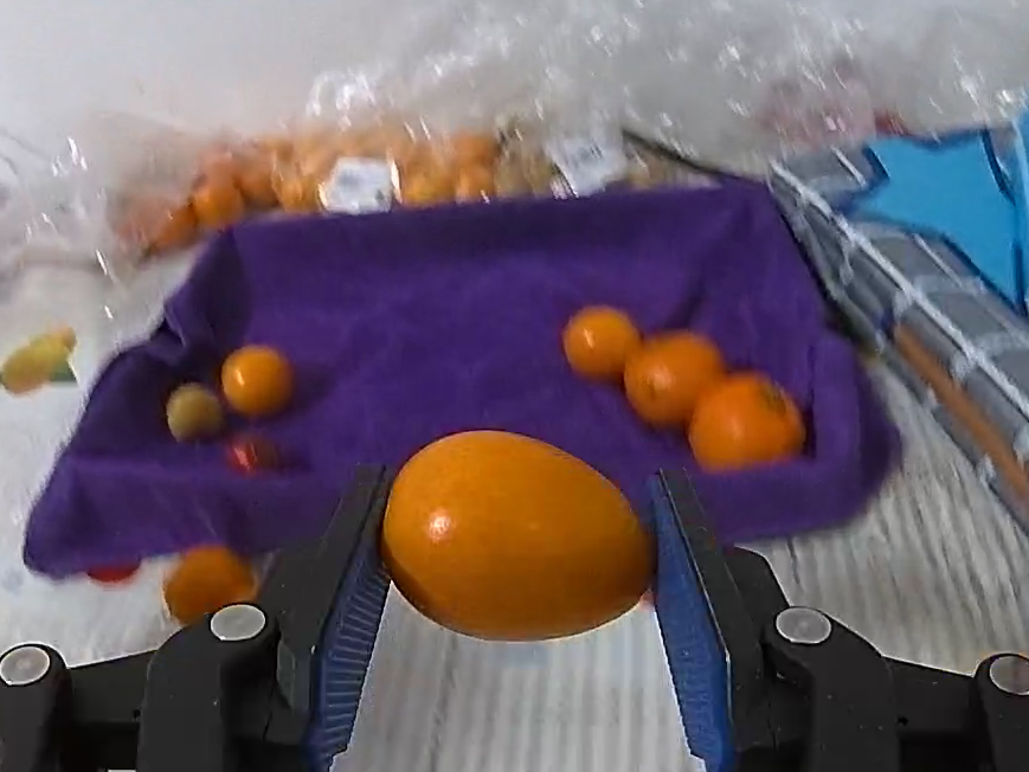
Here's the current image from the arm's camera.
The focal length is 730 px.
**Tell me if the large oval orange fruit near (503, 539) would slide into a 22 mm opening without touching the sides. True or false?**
False

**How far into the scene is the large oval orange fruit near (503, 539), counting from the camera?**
3.8 in

